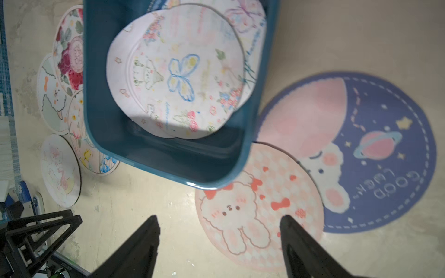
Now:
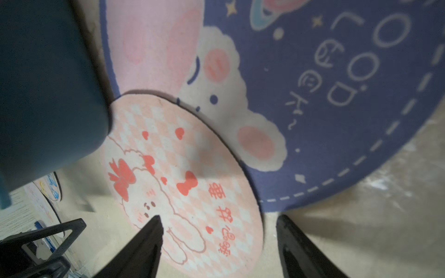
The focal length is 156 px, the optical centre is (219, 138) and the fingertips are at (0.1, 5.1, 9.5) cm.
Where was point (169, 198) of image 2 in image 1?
[258, 208]
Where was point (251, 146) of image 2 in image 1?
[331, 198]
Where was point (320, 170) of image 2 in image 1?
[360, 219]
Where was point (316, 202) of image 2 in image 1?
[353, 232]
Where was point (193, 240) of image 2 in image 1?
[260, 238]
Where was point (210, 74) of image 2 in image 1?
[324, 160]
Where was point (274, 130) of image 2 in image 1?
[346, 195]
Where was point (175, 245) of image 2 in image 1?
[239, 240]
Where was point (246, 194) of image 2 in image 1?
[319, 220]
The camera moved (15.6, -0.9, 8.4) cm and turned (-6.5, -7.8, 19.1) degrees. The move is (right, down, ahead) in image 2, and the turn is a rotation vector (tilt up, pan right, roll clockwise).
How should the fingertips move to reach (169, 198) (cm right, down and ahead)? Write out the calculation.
In image 1: (258, 208)
Lens distortion: small
Corrected for the turn = (258, 208) rotated by (6.5, 7.8, -19.1) degrees = (298, 171)
Parallax in x = 298 - 169 = 129 px
Pixels from centre = 298 - 219 = 79 px
Depth = (focal length · move right - pixels from centre · move ahead) / parallax = (156 · 15.6 - 79 · 8.4) / 129 = (2433.6 - 663.6) / 129 = 1770 / 129 = 13.7 cm
Right of the camera ≈ -4.4 cm
Down from the camera ≈ 5.0 cm
From the fingertips = (right, down, depth) - fingertips = (-4.4, 5.0, 13.7) - (0.1, 5.1, 9.5) = (-4.5, -0.1, 4.2) cm
Is that point where the fingertips would close? no
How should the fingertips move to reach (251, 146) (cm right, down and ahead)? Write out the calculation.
In image 1: (331, 198)
Lens distortion: small
Corrected for the turn = (331, 198) rotated by (6.5, 7.8, -19.1) degrees = (376, 138)
Parallax in x = 376 - 251 = 125 px
Pixels from centre = 376 - 219 = 157 px
Depth = (focal length · move right - pixels from centre · move ahead) / parallax = (156 · 15.6 - 157 · 8.4) / 125 = (2433.6 - 1318.8) / 125 = 1114.8 / 125 = 8.9 cm
Right of the camera = (x - centre x) · depth / focal length = (251 - 219) · 8.9 / 156 = 1.8 cm
Down from the camera = (y - centre y) · depth / focal length = (146 - 138) · 8.9 / 156 = 0.5 cm
From the fingertips = (right, down, depth) - fingertips = (1.8, 0.5, 8.9) - (0.1, 5.1, 9.5) = (1.7, -4.6, -0.6) cm
Is that point where the fingertips would close? no
